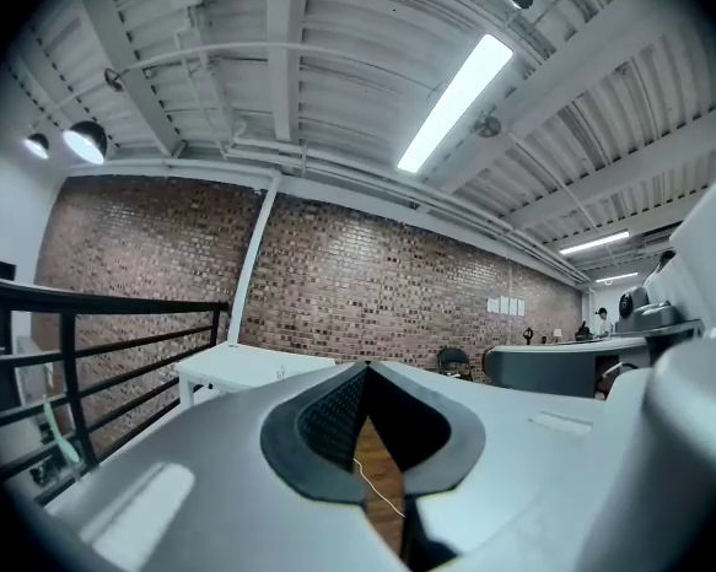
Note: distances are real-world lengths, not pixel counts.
If I drew a straight line from the point at (301, 181) to the point at (499, 341), how long would it be? Roughly is fine. Write numbers in words. Three hundred ninety-one centimetres.
which is nearer, the point at (467, 141) or the point at (499, 341) The point at (467, 141).
depth of the point at (525, 199)
Roughly is fine. Write numbers in words. Two hundred five centimetres.
Please identify which of the point at (301, 181) and the point at (434, 241) is nearest the camera. The point at (301, 181).
The point at (426, 293): more than 300 centimetres from the lens or not? Nope.
